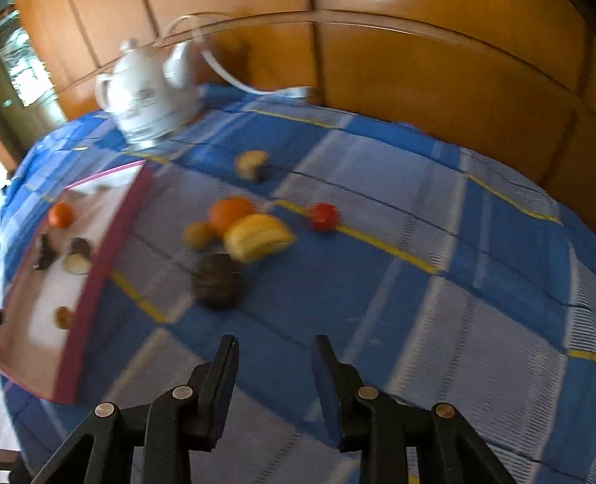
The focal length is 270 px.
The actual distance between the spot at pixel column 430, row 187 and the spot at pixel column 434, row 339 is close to 165 millimetres.
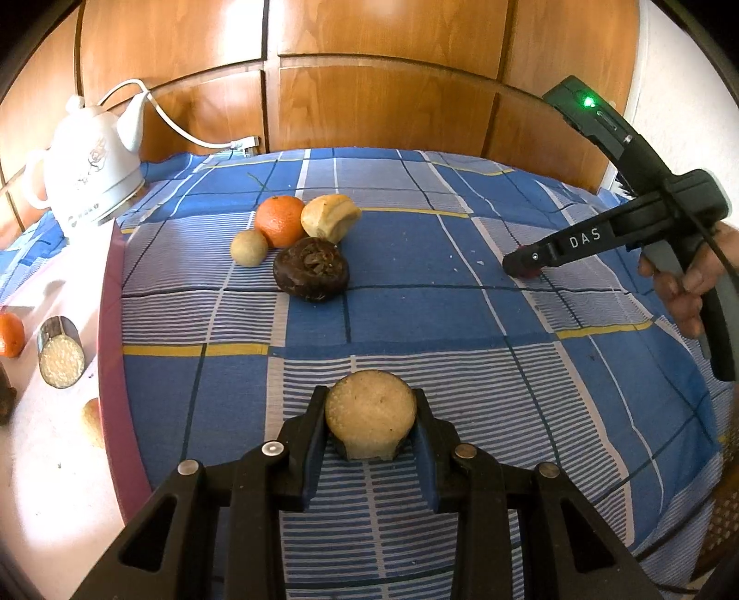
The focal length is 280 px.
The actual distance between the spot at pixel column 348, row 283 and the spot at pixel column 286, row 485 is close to 130 millimetres.
